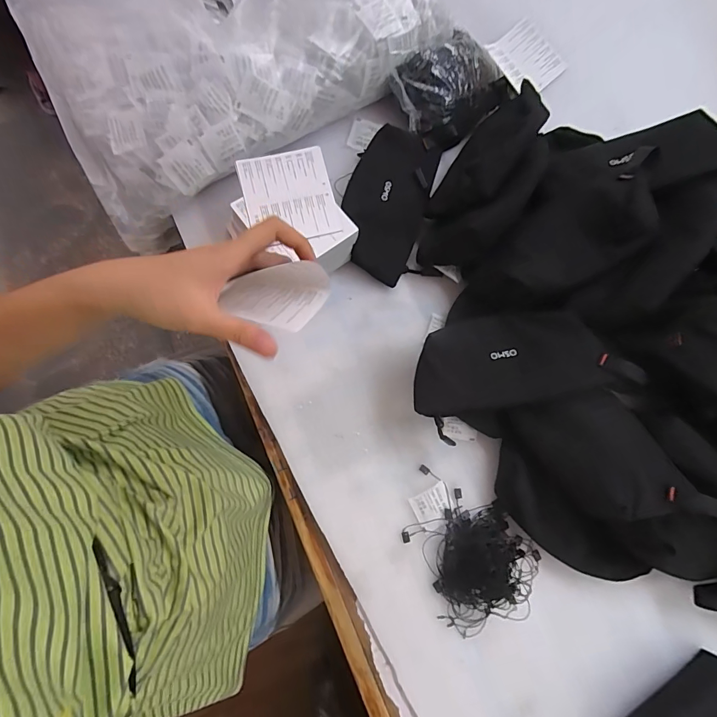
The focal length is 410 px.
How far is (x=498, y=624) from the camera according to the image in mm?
405

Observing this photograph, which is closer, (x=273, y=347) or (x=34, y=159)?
(x=273, y=347)

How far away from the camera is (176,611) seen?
12.38 inches

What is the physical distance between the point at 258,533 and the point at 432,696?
23.1 centimetres

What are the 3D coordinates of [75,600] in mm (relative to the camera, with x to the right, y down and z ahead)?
(-173, 148, 248)

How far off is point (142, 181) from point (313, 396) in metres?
0.30

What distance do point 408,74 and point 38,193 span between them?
4.747ft

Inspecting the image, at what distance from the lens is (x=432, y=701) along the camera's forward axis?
0.39m

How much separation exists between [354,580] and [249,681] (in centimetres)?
51.5

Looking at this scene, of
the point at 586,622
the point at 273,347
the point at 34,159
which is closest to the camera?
the point at 273,347

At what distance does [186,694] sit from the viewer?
14.45 inches

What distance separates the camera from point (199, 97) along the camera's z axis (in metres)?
0.41

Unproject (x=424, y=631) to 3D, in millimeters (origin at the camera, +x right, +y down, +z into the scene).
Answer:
(65, 272, 404)

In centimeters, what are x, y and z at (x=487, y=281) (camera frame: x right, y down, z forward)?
(14.0, -8.3, 44.0)

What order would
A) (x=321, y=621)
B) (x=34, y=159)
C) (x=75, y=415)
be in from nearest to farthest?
(x=75, y=415), (x=321, y=621), (x=34, y=159)

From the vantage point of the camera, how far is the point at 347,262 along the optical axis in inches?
18.51

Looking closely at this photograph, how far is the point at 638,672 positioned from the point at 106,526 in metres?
0.51

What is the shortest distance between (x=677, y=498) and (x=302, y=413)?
1.153 ft

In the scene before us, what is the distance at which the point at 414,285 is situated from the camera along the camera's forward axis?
1.594 ft

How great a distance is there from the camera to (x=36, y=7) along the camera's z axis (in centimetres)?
44.1

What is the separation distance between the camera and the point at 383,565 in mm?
413

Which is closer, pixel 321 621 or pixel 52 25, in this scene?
pixel 52 25
